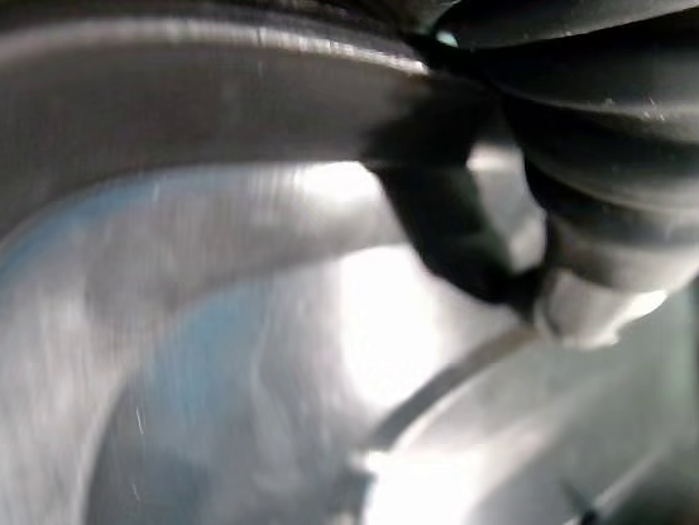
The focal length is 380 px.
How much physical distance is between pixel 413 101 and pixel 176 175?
0.135 ft

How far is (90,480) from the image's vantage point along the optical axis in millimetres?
68

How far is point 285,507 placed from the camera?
0.079 m

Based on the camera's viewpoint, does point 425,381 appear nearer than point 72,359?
No

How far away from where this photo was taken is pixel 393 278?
0.082m

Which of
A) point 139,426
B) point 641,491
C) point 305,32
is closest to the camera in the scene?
point 305,32

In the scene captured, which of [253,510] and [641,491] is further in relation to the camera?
[641,491]

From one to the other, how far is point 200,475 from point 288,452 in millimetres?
17

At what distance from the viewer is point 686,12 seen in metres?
0.042

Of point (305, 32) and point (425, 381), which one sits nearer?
point (305, 32)

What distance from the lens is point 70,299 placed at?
0.066 metres

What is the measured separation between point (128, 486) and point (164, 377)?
0.77 inches

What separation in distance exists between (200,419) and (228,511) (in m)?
0.020

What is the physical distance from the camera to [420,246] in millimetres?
83

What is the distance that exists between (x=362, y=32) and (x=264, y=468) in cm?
7.9

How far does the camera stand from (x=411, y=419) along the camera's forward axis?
0.294 ft

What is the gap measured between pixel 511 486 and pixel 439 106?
0.126 meters

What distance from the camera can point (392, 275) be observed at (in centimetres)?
8.2

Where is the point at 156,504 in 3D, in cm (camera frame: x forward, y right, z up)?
(7.2, -3.5, -4.4)

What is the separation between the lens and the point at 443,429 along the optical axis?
97 millimetres

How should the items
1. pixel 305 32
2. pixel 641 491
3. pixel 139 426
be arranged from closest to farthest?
pixel 305 32
pixel 139 426
pixel 641 491

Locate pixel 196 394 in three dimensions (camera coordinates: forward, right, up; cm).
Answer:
(7.4, -2.9, -2.5)

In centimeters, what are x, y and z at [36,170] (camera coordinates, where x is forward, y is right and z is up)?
(5.6, -4.3, 1.3)
